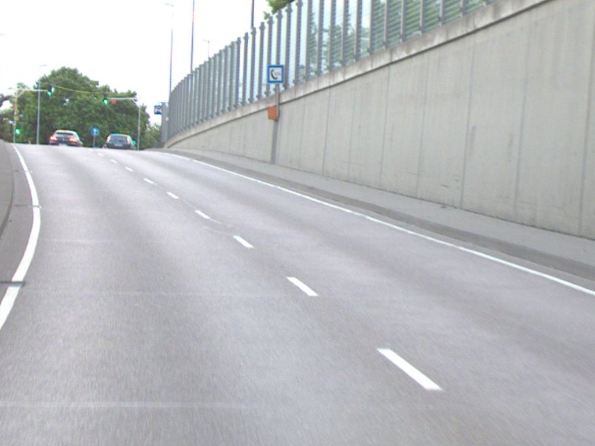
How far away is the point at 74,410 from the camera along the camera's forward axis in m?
14.5

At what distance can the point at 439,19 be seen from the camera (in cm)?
5279

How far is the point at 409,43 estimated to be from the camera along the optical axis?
57358 millimetres

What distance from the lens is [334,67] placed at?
6945cm

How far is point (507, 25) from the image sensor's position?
143ft

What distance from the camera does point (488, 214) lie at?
144 feet
